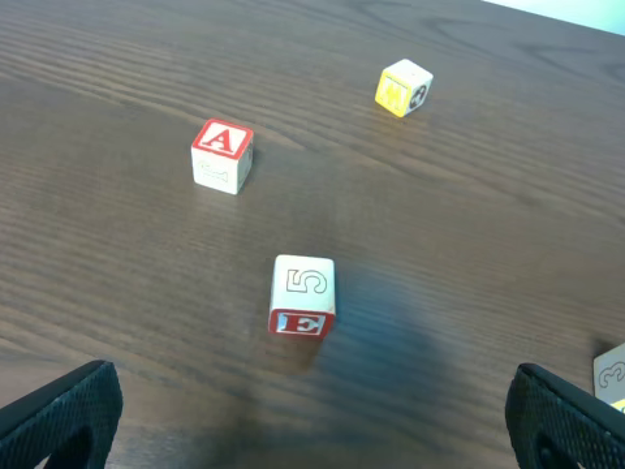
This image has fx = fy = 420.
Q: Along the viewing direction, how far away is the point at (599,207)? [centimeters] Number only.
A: 32.0
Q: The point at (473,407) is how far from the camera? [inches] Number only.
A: 8.4
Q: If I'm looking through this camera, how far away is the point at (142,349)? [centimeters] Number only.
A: 20.4
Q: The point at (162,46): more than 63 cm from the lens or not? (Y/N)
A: N
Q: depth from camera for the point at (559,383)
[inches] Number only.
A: 3.2
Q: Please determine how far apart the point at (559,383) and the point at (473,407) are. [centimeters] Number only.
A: 14.9
